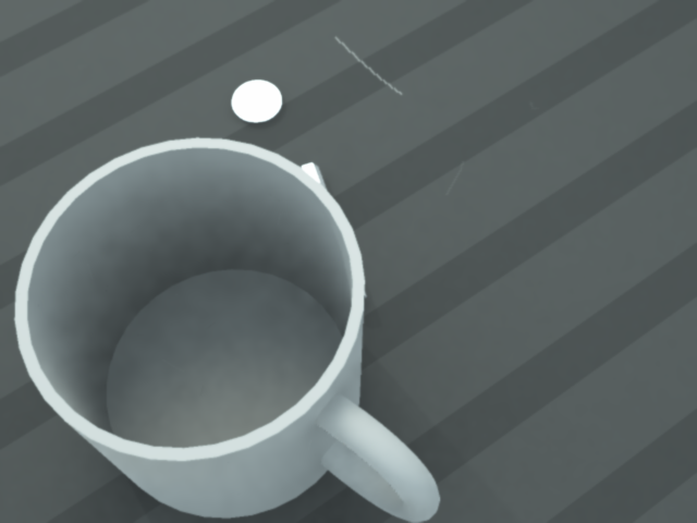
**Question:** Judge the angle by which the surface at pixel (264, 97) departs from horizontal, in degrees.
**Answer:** 0°

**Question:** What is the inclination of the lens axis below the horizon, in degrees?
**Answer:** 66°

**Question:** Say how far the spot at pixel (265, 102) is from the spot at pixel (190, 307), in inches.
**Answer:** 4 inches

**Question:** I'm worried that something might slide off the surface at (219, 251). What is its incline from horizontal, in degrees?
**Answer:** 90°

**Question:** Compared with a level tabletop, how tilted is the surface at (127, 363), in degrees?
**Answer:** 0°

